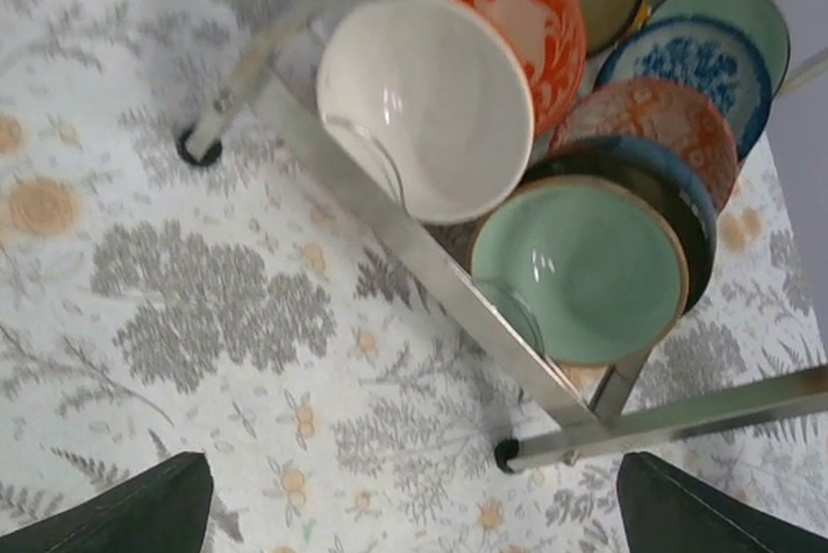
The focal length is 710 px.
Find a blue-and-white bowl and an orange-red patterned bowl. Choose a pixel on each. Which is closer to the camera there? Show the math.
Blue-and-white bowl: at (692, 51), depth ≈ 45.8 cm
Orange-red patterned bowl: at (653, 109), depth ≈ 39.7 cm
Comparison: 39.7 < 45.8
Answer: orange-red patterned bowl
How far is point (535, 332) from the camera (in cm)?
43.0
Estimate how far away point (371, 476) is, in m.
0.403
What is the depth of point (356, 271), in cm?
42.6
